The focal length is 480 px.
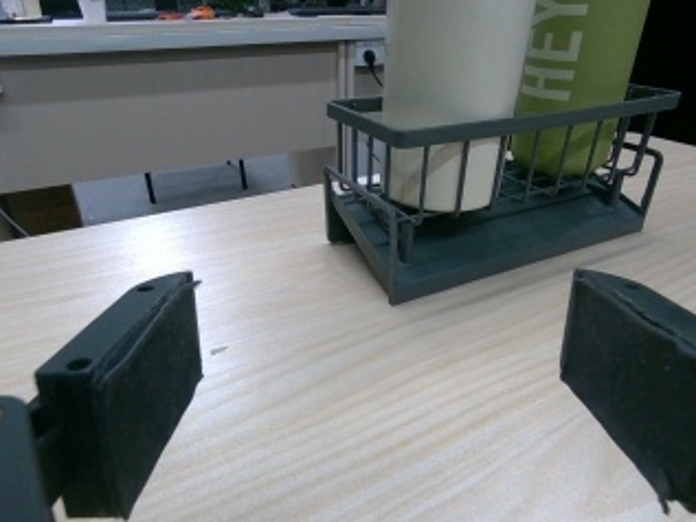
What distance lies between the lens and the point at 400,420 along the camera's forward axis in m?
0.21

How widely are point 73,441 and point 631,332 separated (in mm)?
87

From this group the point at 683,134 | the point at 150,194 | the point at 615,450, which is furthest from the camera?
the point at 150,194

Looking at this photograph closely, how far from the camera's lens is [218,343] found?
25.5 centimetres

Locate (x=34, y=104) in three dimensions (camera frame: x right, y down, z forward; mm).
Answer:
(-845, -423, 1257)

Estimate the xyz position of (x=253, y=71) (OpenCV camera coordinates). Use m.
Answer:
(-0.294, -0.591, 1.469)

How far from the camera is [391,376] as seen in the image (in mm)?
232

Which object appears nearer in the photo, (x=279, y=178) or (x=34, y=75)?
(x=34, y=75)

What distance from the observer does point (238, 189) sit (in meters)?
2.26

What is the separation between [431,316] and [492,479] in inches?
4.18

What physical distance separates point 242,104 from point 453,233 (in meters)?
1.34

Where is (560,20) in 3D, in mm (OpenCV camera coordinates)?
(135, -152, 300)

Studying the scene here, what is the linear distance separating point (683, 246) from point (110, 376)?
15.84 inches

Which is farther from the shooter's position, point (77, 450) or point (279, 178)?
point (279, 178)

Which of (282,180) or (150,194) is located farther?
(282,180)

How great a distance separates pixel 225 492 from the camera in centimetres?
17.7

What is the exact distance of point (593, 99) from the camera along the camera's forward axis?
12.43 inches

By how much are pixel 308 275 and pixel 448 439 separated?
152mm

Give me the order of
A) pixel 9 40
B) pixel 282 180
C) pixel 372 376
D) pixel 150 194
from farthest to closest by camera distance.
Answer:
pixel 282 180 > pixel 150 194 > pixel 9 40 > pixel 372 376

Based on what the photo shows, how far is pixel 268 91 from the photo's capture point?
1.52 meters

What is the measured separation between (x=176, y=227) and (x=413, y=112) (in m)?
0.22

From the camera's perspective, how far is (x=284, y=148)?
164.1cm

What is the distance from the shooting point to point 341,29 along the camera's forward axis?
4.907ft
